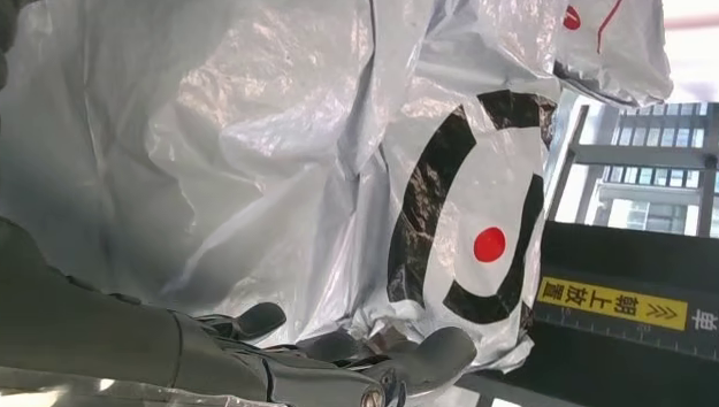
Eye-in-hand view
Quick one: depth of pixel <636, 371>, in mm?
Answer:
Its depth is about 295 mm.
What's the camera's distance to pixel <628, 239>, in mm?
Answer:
It's 352 mm away.
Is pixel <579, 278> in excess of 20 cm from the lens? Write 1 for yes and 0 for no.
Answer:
1
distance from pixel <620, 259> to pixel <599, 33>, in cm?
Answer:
That's roughly 16.9 cm.
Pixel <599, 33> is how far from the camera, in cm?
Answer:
That's 37.9 cm.
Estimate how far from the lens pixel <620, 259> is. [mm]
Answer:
Estimated at 345 mm.
